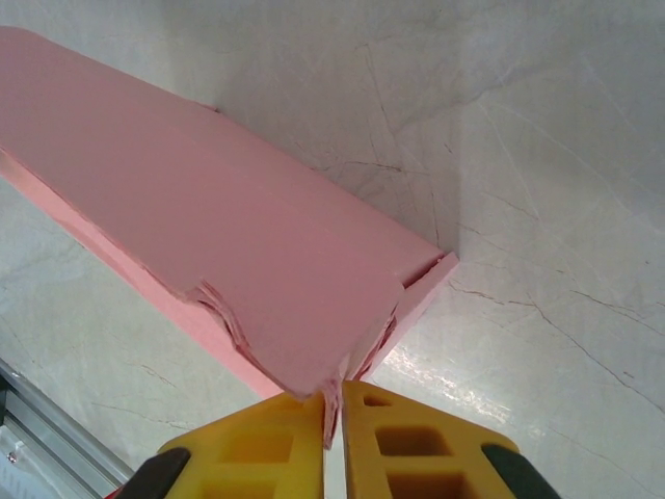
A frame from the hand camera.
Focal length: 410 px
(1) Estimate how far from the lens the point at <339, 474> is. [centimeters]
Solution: 23.0 cm or so.
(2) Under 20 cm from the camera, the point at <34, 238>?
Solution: No
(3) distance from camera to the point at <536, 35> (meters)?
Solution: Looks like 0.156 m.
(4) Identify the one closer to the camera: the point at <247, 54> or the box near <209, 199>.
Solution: The box near <209, 199> is nearer the lens.
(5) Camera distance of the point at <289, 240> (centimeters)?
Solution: It's roughly 10.0 cm from the lens.
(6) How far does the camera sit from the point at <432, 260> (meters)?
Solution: Looks like 0.168 m.
